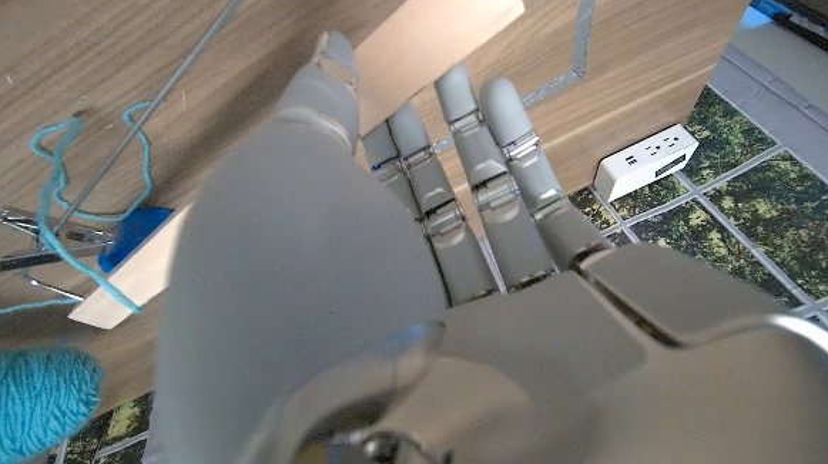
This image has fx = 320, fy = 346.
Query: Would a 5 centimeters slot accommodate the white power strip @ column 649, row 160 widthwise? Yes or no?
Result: no
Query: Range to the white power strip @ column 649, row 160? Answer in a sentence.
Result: It's roughly 51.4 centimeters from the lens.
